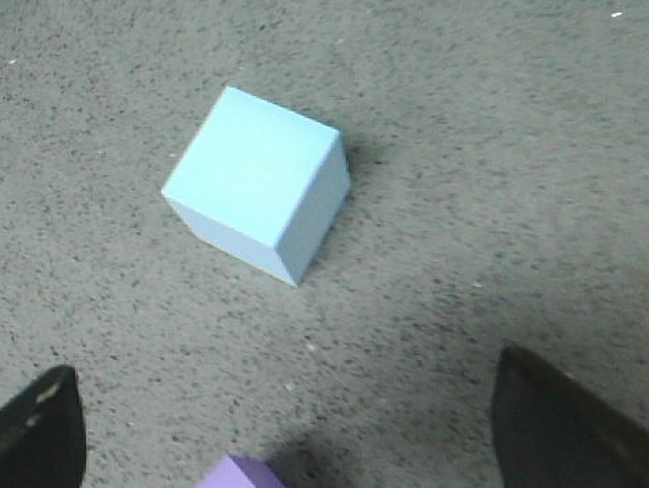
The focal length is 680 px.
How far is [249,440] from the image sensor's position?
317 mm

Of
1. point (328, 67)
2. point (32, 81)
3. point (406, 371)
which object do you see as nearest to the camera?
point (406, 371)

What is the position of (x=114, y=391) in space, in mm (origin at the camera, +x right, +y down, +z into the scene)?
(-103, 72, 334)

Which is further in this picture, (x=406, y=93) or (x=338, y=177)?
(x=406, y=93)

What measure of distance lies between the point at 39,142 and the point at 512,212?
0.873ft

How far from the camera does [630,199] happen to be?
331mm

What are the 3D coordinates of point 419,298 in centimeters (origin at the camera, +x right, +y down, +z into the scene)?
(4.5, 2.6, 32.9)

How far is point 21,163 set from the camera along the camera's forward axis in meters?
0.388

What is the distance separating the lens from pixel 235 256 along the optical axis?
344mm

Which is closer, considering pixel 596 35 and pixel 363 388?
pixel 363 388

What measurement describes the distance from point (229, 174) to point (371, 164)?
8.9 centimetres

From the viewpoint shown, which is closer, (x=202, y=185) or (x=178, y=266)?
(x=202, y=185)

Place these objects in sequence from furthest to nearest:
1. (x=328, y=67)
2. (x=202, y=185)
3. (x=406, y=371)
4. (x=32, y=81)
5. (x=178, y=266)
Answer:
(x=32, y=81)
(x=328, y=67)
(x=178, y=266)
(x=406, y=371)
(x=202, y=185)

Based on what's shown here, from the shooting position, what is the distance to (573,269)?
1.063 feet

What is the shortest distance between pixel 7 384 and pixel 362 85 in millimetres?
242

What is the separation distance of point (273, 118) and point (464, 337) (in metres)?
0.133

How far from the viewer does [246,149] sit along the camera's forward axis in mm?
302

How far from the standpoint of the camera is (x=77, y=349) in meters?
0.344

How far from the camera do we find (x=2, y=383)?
1.128 feet

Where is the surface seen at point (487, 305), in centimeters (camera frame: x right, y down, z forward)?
(7.5, 2.8, 32.4)

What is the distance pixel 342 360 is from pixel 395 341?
2.6 cm

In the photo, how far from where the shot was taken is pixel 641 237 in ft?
1.065

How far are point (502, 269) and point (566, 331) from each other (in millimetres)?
39
